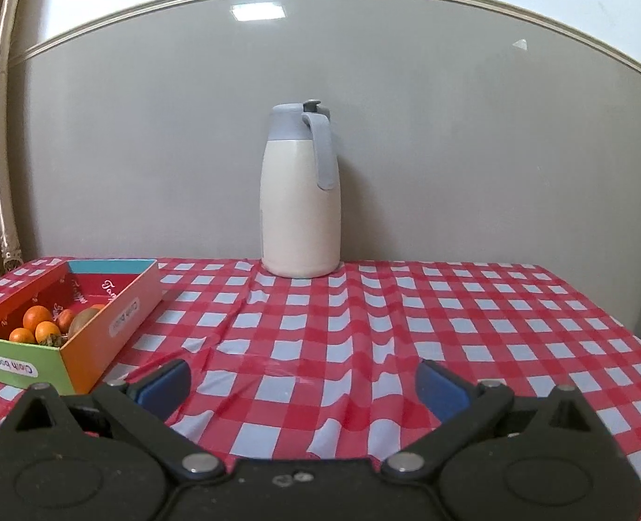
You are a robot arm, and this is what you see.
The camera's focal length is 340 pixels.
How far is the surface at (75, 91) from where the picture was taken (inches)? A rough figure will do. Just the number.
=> 23
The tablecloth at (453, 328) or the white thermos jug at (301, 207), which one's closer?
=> tablecloth
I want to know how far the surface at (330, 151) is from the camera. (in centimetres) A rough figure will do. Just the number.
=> 45
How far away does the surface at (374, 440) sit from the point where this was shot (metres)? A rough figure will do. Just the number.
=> 0.22
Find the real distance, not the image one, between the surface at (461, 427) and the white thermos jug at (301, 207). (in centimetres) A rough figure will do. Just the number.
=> 46
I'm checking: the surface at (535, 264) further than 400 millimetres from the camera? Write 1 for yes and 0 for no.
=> 1
